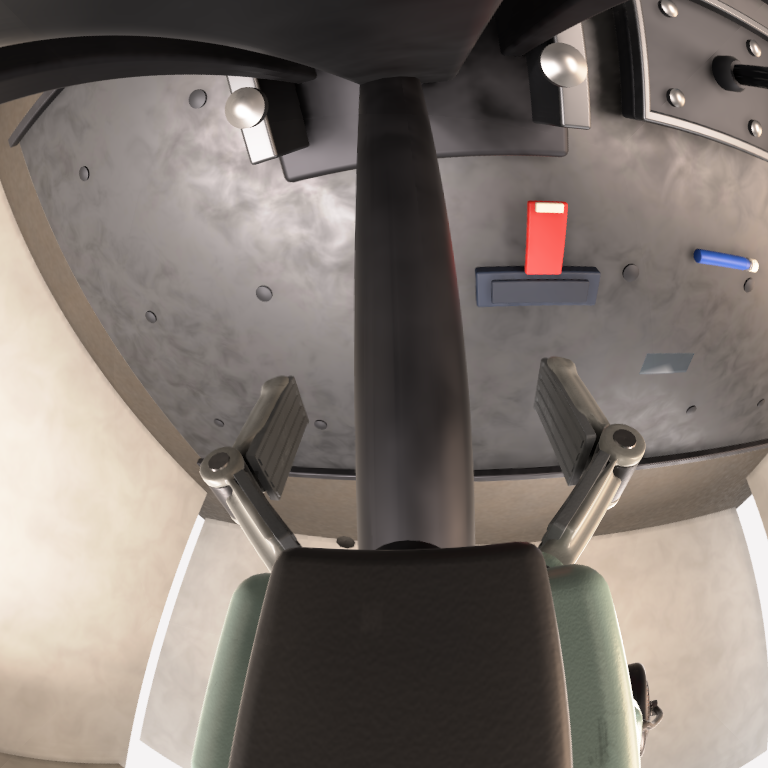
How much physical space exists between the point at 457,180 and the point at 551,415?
35.6 centimetres

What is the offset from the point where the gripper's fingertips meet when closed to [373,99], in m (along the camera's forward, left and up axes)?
(0.057, 0.021, 0.213)

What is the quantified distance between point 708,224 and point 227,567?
470.7 cm

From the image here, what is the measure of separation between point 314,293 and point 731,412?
3.222ft

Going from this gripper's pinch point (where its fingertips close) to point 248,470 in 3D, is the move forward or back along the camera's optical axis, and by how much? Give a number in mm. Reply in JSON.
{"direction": "back", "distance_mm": 33}

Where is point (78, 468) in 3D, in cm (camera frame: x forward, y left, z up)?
(182.3, 231.7, -64.1)

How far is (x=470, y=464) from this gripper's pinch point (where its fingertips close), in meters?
0.044

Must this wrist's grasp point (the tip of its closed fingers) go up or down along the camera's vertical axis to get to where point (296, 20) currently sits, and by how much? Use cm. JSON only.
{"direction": "up", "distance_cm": 10.7}

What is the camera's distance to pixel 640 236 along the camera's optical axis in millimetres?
353

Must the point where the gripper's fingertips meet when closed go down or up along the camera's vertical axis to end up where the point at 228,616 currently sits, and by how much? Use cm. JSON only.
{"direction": "down", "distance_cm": 3.9}

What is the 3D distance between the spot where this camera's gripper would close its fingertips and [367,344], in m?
0.034

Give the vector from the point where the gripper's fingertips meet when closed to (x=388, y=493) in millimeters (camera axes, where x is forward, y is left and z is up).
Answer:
(-2, 12, -42)

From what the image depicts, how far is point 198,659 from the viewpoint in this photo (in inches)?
102.84

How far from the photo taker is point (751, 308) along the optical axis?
36.0cm

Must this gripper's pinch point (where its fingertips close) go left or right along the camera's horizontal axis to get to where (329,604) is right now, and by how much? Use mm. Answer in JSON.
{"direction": "left", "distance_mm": 19}

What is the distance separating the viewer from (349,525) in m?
3.293

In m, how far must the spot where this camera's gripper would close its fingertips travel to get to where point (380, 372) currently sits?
0.020

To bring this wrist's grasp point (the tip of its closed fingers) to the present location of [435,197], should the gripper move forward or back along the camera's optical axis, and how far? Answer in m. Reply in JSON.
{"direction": "forward", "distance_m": 0.035}

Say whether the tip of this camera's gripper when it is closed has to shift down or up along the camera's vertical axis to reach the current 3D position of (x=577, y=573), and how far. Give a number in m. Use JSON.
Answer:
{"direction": "down", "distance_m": 0.030}

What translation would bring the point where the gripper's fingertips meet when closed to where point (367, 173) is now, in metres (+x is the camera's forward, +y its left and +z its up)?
(0.040, 0.023, 0.126)
